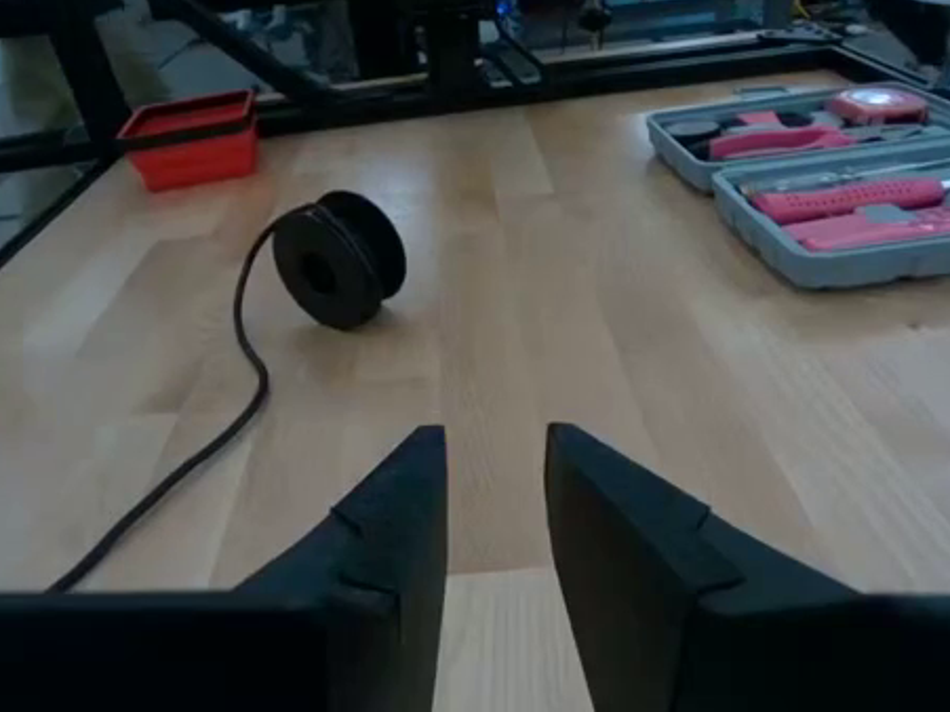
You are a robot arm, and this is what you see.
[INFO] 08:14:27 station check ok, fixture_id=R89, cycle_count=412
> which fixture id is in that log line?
The fixture id is R89.
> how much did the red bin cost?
Can't tell the price of the red bin from a photo.
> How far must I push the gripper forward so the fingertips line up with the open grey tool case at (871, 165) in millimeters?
The open grey tool case at (871, 165) is 346mm ahead.
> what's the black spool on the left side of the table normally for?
Holding wound cord or cable
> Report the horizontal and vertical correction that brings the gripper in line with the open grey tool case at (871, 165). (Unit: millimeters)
Translate 267mm to the right and 7mm up.
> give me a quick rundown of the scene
A light wooden tabletop with a black spool trailing a dark cord on the left and a small red bin behind it. On the right is an open grey case holding pink-handled tools. Two dark gripper fingers reach in from the bottom, and a black frame runs along the back of the table.
